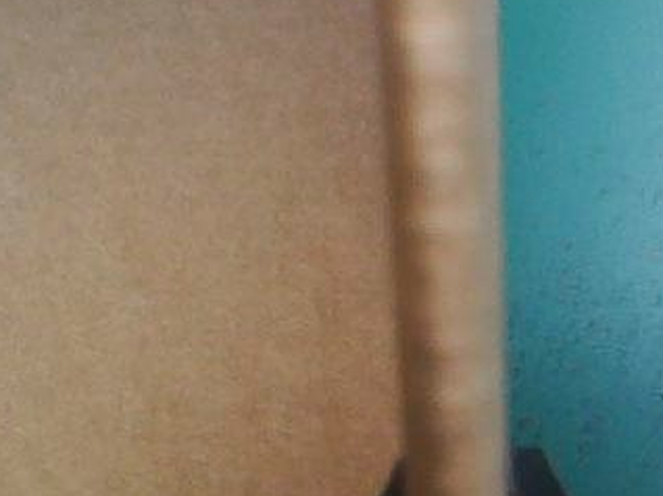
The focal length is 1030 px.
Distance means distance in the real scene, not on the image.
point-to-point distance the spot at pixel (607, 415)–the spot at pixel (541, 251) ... 6.7 cm
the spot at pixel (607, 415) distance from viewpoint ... 35.5 cm
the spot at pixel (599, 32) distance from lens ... 39.5 cm
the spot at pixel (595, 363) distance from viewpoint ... 36.2 cm
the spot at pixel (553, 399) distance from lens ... 36.5 cm
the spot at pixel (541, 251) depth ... 38.2 cm
